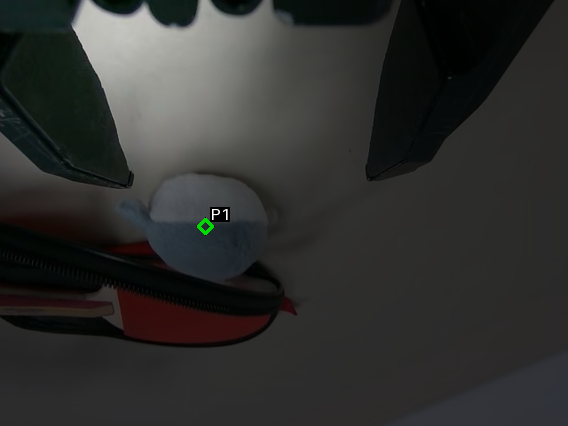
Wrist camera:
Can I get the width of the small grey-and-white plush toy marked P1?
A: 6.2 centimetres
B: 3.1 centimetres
A: 6.2 centimetres

